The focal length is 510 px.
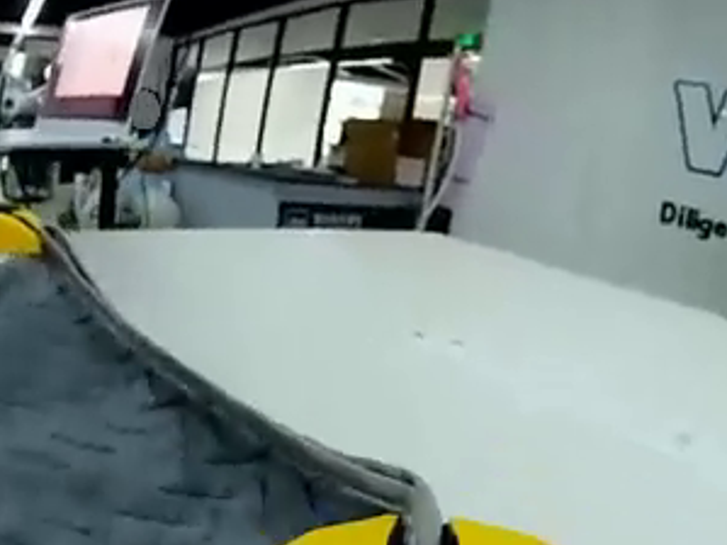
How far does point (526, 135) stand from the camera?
8.384 ft

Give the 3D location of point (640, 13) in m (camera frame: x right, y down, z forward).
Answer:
(1.384, -1.353, 2.120)

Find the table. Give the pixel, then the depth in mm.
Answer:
[699,458], 260 mm

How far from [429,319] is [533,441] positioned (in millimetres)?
228

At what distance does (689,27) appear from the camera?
1.980 m

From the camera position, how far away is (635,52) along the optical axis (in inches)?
85.74

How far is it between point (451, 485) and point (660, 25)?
2.709m

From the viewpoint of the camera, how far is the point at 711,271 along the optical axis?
204.0cm

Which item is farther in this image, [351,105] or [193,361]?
[351,105]

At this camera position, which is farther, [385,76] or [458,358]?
[385,76]

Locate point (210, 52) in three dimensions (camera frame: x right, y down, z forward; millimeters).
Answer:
(-1869, -2619, 5576)

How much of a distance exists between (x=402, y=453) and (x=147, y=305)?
26.3cm

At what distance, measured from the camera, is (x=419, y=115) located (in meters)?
3.741

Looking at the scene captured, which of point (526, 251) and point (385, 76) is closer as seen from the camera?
point (526, 251)

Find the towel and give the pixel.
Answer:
(15,458)

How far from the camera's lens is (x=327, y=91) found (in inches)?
174.02

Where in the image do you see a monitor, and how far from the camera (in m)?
[103,57], 0.761 m

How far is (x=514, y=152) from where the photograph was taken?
8.518 feet

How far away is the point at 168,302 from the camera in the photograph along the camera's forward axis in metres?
0.424

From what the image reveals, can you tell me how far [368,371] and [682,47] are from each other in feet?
8.476
